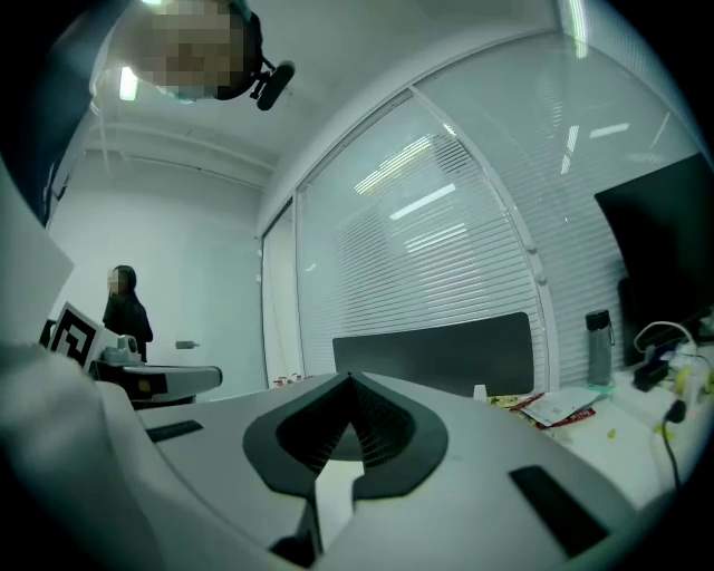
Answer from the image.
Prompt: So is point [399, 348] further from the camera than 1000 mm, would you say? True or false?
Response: false

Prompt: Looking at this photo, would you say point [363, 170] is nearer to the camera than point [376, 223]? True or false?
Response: false

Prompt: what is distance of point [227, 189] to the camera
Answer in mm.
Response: 1901

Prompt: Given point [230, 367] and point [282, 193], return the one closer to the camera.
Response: point [230, 367]

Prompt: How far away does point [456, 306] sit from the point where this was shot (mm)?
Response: 520

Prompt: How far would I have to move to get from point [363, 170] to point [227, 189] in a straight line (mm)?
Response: 2255

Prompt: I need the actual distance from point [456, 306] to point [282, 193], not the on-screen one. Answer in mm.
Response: 2028

